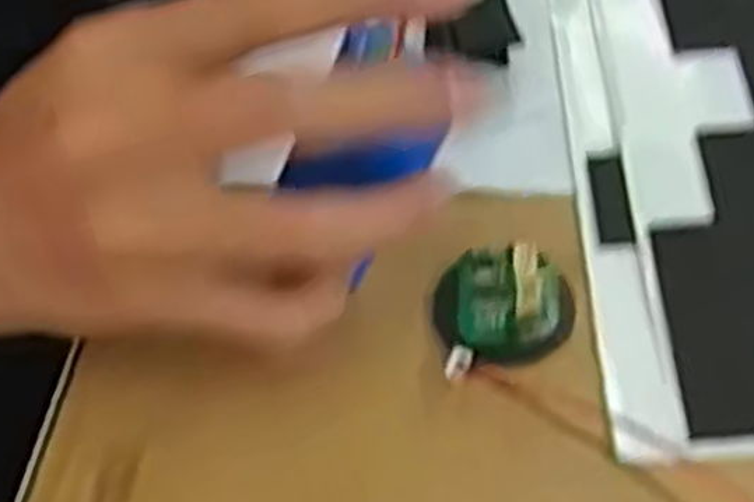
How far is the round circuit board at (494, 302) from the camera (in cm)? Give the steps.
Edges: (429, 310), (575, 310)
Actual size ≈ 4.0 cm
Size in the image = 575 − 429 = 146 px
Focal length ≈ 1100 px
Distance from the camera = focal length × actual size ÷ size in the image = 1100 × 4.0 ÷ 146 = 30.1 cm
